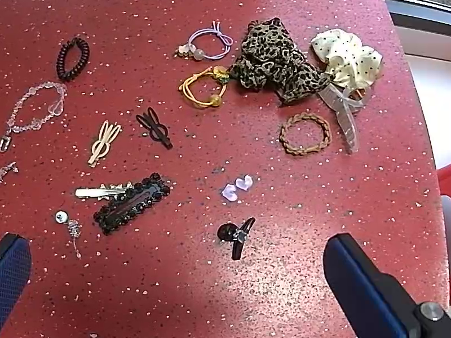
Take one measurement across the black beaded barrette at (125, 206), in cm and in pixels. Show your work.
Actual span ≈ 8.0 cm
Edges: (99, 225), (164, 180)
Apparent span = √((164 − 99)² + (225 − 180)²) = 79 px
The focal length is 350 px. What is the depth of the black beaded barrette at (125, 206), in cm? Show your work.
Depth = focal length × actual span / apparent span = 350 × 8.0 / 79 = 35.4 cm
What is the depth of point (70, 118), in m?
0.393
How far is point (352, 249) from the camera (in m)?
0.093
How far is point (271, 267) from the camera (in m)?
0.313
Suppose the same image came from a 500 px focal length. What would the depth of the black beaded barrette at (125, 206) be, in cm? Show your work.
Depth = focal length × actual span / apparent span = 500 × 8.0 / 79 = 50.6 cm
